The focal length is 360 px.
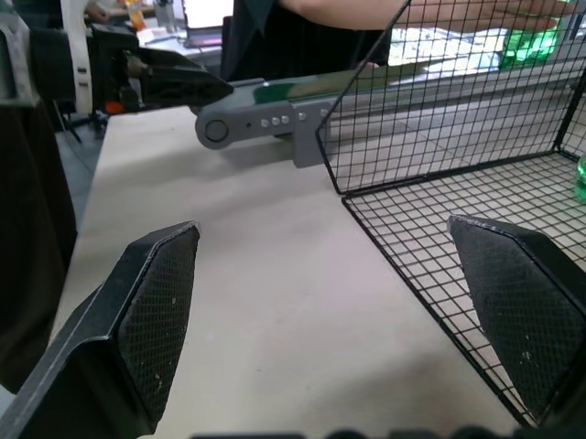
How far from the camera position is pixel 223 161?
41.5cm

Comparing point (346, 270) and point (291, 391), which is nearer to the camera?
point (291, 391)

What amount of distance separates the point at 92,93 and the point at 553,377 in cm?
29.3

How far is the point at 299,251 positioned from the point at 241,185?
0.125 meters

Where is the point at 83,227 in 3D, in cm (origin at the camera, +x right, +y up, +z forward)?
(-18.6, -0.8, 32.5)

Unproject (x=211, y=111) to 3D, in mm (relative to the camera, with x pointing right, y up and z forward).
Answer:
(-72, 99, 332)

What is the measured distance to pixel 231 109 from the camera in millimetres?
340

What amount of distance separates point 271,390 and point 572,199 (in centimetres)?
30.4

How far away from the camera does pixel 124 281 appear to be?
2.60 inches

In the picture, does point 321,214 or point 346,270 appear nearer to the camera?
point 346,270

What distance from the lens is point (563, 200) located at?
0.311 meters

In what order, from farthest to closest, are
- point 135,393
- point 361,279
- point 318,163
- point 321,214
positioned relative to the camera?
point 318,163, point 321,214, point 361,279, point 135,393

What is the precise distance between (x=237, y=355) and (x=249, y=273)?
0.219 ft

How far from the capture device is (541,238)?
7.2 centimetres

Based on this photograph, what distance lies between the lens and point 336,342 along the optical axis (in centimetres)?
20.7

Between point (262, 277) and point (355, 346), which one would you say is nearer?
point (355, 346)

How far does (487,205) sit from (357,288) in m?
0.158

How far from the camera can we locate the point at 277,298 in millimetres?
238

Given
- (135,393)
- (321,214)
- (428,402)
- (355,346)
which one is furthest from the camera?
(321,214)

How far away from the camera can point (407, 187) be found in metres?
0.347

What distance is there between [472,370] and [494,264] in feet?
0.453

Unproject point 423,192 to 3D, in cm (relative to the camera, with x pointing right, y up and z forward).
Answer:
(12.5, 2.5, 33.6)

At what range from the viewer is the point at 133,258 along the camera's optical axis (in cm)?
7.1
